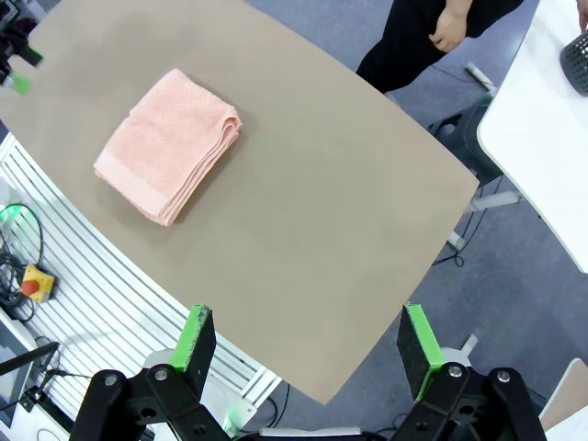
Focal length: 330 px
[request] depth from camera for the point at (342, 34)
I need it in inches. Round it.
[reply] 64 in
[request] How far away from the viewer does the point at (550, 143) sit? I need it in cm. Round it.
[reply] 73 cm
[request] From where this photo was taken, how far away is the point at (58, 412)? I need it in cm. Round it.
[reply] 68 cm
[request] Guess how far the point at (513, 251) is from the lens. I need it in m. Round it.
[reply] 1.65 m
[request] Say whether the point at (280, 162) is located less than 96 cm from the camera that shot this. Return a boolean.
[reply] true
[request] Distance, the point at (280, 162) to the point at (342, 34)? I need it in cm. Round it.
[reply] 140 cm
